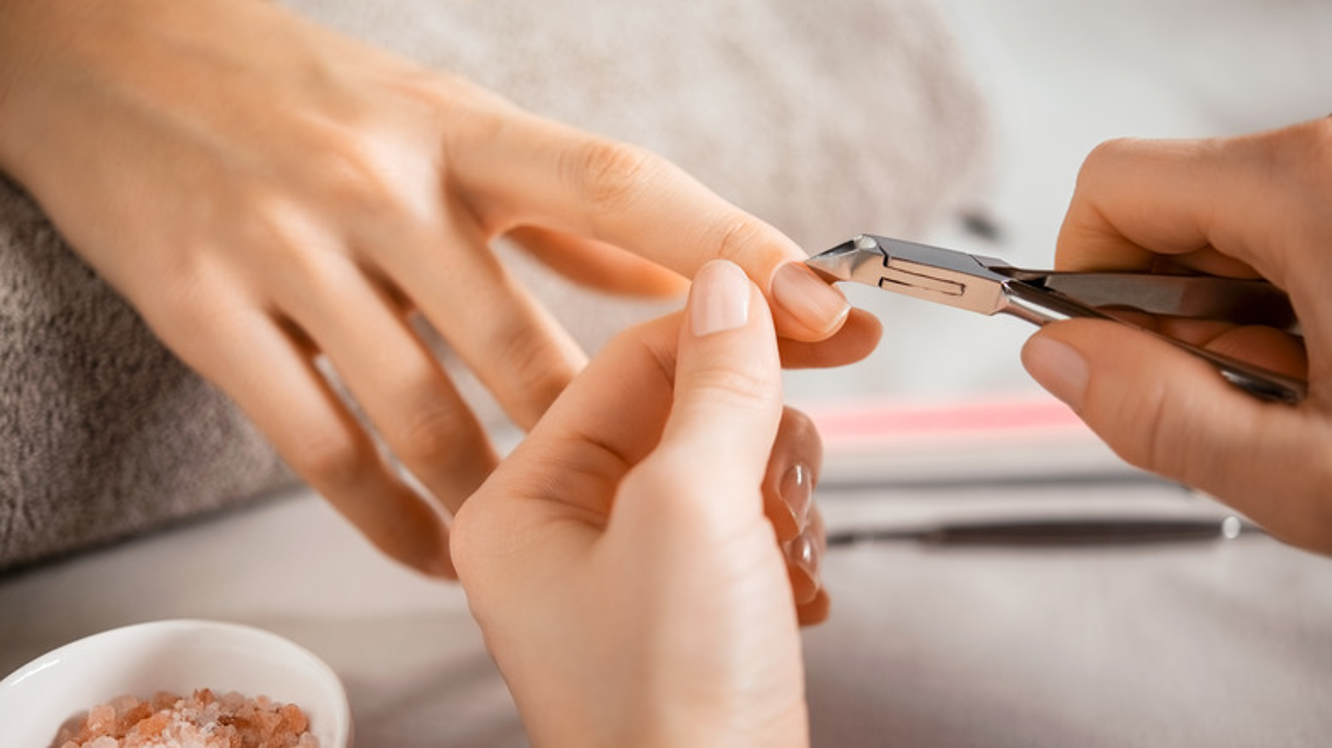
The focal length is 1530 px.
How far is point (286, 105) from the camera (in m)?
0.330
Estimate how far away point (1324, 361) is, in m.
0.249
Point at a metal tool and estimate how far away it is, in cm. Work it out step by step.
Position in the image: (1069, 296)
Edges: (810, 258), (1298, 330)
Apparent span = sqrt((1298 - 810)**2 + (330 - 258)**2) = 493 px
Physical span ~ 8.8 cm
Depth = focal length * physical span / apparent span = 1530 * 8.8 / 493 = 27.3 cm
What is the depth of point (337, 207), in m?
0.318
